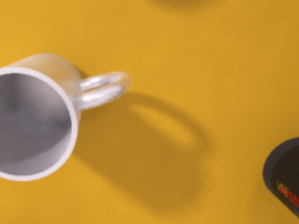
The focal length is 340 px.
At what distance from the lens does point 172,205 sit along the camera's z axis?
328mm

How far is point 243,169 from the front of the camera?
329 millimetres

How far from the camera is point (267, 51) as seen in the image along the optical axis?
1.003 feet

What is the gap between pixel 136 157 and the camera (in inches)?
12.23

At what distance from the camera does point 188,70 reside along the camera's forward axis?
29.9 centimetres

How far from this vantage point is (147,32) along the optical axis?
0.941 ft

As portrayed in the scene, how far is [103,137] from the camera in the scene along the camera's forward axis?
0.30 m

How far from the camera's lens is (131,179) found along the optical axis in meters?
0.32

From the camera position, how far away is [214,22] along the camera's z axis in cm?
29.3
